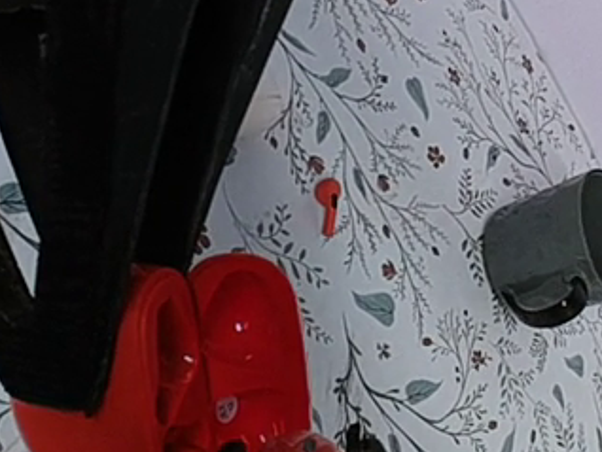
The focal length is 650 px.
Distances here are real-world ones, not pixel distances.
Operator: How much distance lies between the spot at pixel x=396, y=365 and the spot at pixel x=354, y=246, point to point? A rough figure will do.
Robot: 8 centimeters
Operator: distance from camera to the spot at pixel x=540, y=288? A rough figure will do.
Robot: 40 centimeters
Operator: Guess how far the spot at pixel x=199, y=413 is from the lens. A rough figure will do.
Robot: 11 centimeters
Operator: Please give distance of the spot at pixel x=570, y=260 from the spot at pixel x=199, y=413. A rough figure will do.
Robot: 33 centimeters
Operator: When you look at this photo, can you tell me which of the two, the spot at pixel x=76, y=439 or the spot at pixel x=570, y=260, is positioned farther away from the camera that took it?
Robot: the spot at pixel x=570, y=260
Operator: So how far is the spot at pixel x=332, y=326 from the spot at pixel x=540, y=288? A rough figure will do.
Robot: 15 centimeters
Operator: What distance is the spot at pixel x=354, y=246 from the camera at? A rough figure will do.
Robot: 37 centimeters
